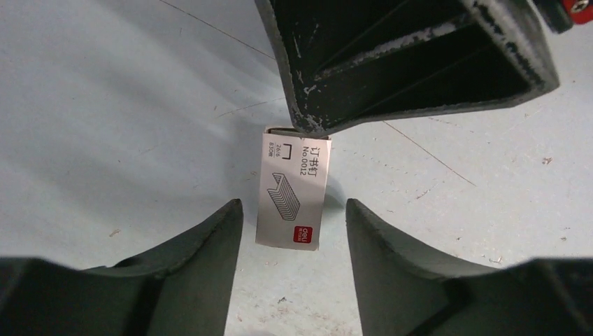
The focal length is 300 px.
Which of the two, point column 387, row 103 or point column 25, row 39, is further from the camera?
point column 25, row 39
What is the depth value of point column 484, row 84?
about 6.5 centimetres
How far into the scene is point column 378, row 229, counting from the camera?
about 10.0 centimetres
